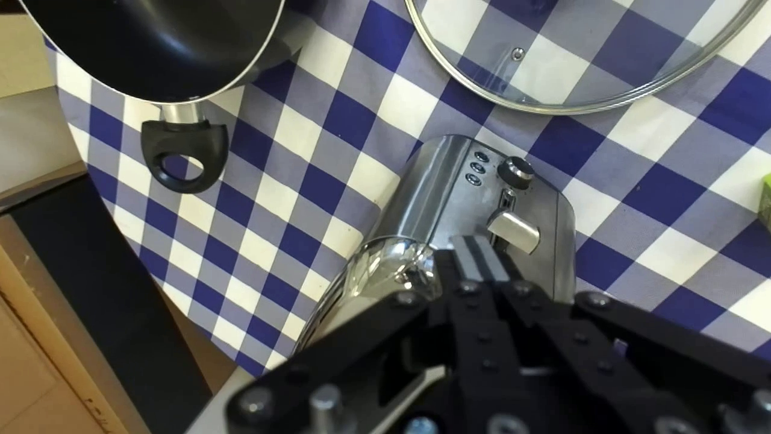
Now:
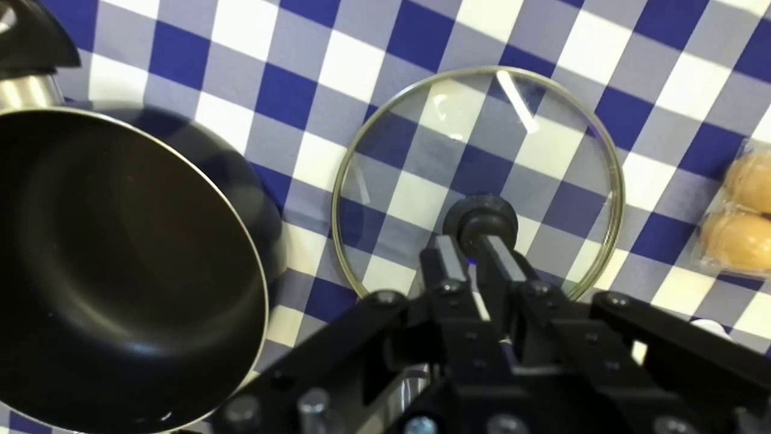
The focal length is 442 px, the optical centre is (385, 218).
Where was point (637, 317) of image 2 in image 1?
on the gripper
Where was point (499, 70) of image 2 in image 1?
out of view
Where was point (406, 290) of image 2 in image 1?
[471, 33]
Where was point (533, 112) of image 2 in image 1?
out of view
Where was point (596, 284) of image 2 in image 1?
[727, 56]
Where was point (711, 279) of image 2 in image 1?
out of view
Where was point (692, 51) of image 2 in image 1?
out of view
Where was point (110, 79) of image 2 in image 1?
out of view
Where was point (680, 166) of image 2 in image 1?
out of view
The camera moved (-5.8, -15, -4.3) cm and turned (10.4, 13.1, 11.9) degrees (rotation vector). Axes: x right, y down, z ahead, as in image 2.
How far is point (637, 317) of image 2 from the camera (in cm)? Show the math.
Same point in image 1: it moves with the camera, so can't triangulate
Depth by eye ≈ 11.6 cm
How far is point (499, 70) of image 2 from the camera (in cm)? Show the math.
Same point in image 1: out of view, so can't triangulate
Depth by eye ≈ 35.0 cm
